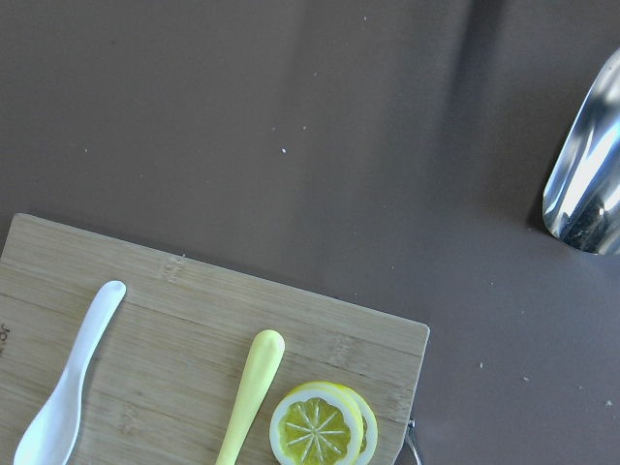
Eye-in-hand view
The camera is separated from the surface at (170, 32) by 0.368m.
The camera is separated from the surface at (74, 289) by 0.337m.
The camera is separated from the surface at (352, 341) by 0.300m.
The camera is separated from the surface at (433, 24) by 0.333m.
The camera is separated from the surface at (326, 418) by 0.285m.
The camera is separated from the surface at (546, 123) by 0.312m.
